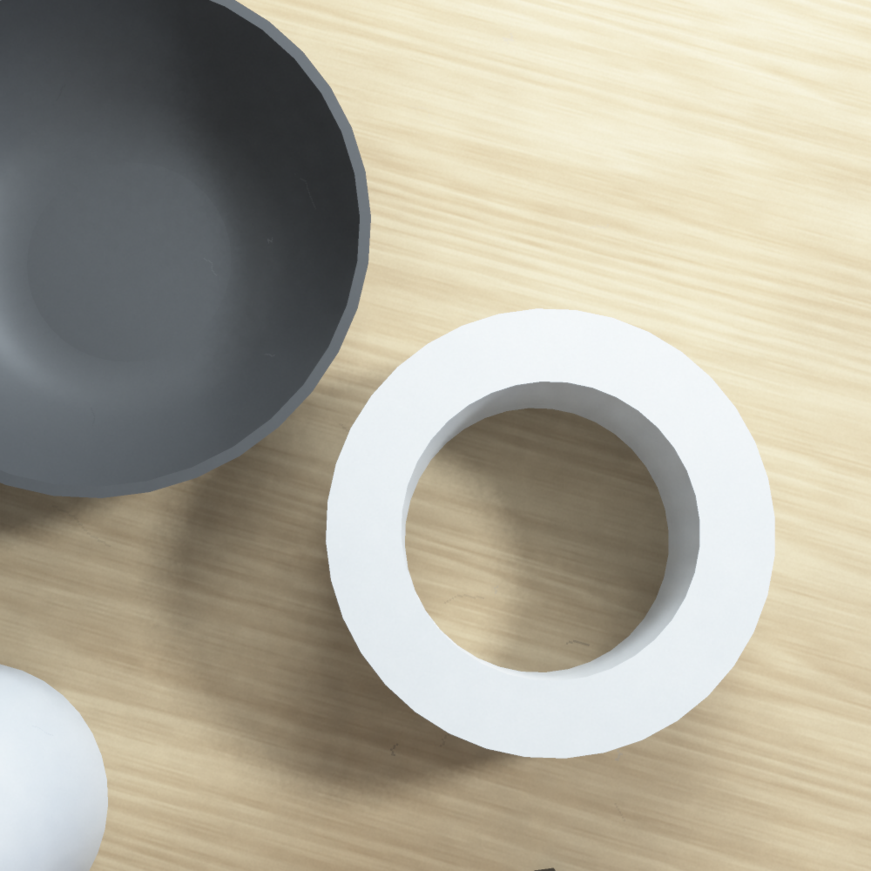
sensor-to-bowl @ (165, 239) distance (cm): 41.2
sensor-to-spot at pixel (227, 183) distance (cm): 41.3
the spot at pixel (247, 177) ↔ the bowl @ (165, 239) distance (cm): 3.0
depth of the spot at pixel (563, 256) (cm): 41.5
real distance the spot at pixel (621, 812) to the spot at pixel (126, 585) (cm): 15.4
